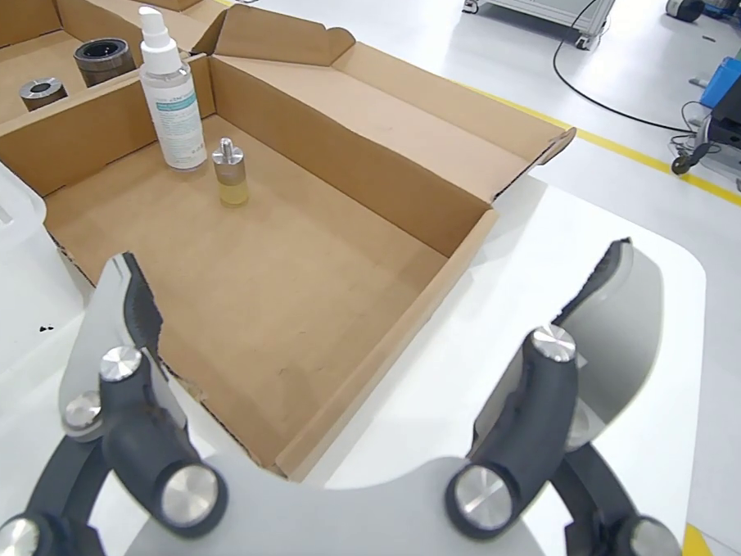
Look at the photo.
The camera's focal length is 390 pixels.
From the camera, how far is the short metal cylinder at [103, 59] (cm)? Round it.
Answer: around 37 centimetres
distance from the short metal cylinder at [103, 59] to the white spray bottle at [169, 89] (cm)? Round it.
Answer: around 12 centimetres
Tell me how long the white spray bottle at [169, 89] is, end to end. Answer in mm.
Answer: around 141 millimetres
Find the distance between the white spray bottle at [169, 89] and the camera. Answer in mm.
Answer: around 314 millimetres
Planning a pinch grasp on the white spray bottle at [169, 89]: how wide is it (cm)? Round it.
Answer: around 4 centimetres
